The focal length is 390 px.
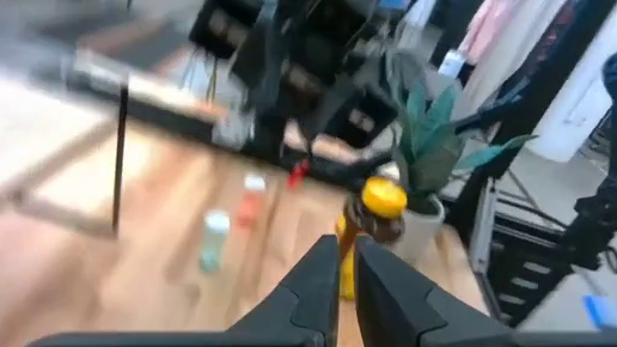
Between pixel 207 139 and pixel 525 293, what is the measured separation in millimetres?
641

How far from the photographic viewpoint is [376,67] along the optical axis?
44.23 inches

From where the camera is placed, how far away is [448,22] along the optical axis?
3.772 meters

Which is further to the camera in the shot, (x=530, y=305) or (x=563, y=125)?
(x=563, y=125)

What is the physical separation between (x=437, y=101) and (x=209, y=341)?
20.90 inches

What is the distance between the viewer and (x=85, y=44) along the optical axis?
2943mm

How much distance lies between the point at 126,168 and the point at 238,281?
0.781 ft

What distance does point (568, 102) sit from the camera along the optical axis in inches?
134.23

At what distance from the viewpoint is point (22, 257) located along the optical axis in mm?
367

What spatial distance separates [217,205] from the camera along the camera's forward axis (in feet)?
1.712

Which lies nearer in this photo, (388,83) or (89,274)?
(89,274)

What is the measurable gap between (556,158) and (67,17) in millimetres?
4564

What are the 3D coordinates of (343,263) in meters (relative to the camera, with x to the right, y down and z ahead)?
(0.008, 0.020, 0.086)

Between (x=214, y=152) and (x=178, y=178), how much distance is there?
10.1 cm

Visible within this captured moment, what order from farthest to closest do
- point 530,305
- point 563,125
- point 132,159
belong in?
point 563,125 → point 530,305 → point 132,159

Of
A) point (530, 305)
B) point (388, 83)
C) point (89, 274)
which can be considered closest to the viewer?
point (89, 274)

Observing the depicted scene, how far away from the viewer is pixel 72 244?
39.8 centimetres

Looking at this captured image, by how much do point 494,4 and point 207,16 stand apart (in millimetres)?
3986

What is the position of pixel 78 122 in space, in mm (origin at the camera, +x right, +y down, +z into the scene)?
(-191, -42, 322)

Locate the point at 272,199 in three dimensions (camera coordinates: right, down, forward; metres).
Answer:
(-0.054, 0.038, 0.574)

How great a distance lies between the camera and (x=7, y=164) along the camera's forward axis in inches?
10.12

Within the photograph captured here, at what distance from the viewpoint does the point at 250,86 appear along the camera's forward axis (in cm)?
30.2

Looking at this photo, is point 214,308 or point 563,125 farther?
point 563,125
